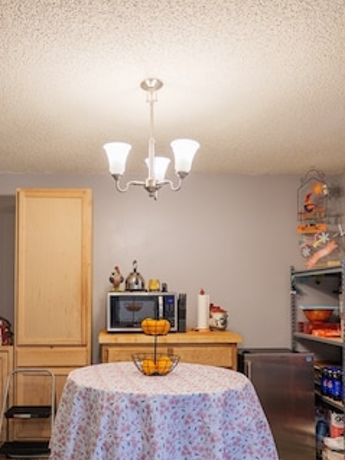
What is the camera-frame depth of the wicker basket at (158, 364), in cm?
222.1
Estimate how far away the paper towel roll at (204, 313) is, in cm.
368.2
